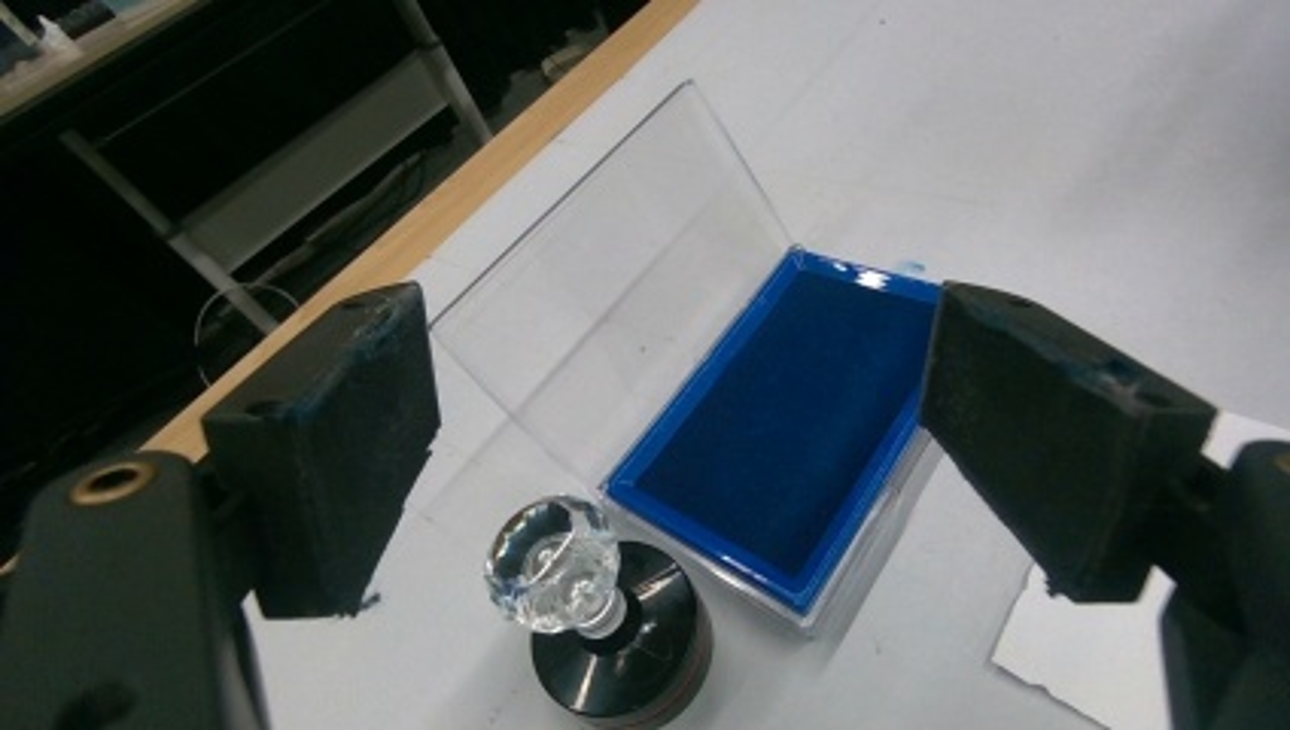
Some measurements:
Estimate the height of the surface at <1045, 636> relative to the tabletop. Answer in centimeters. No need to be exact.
approximately 0 centimeters
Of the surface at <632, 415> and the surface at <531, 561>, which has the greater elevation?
the surface at <531, 561>
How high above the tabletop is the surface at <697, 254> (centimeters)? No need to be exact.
approximately 3 centimeters
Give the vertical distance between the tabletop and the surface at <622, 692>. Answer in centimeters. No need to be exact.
approximately 2 centimeters
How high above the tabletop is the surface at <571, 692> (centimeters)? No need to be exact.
approximately 2 centimeters
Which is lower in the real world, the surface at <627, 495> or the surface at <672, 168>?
the surface at <627, 495>
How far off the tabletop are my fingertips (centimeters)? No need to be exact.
approximately 13 centimeters
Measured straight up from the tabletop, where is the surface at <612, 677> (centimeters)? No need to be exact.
approximately 2 centimeters
